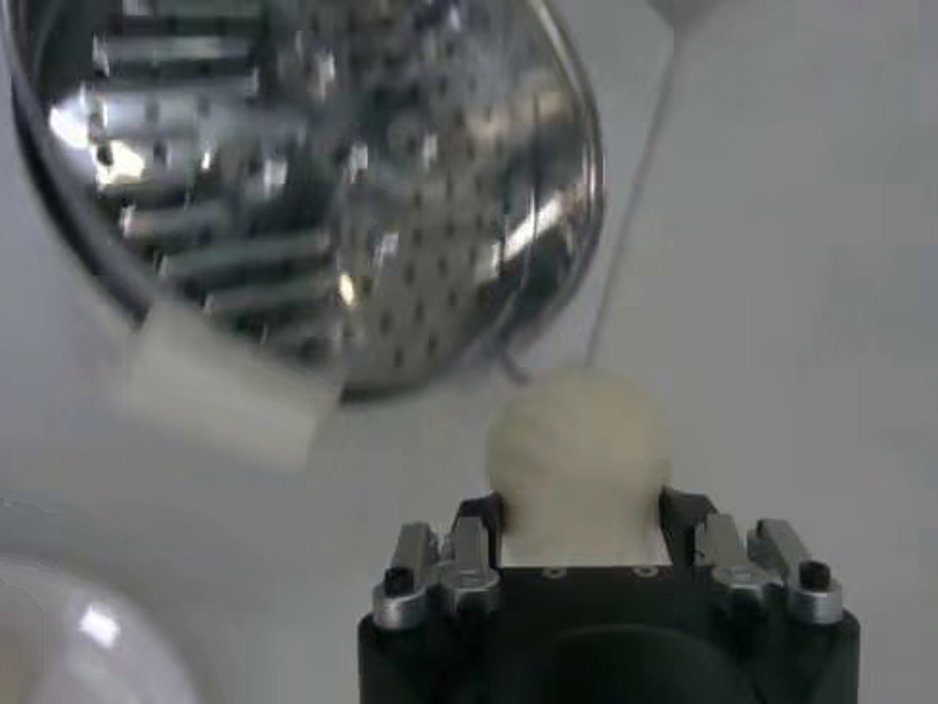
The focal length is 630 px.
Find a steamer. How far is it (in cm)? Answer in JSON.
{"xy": [305, 184], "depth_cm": 35.9}
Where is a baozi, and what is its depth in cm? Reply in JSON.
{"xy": [580, 460], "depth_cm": 22.3}
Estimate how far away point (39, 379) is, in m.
0.39
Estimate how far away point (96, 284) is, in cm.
29.0
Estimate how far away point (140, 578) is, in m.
0.40
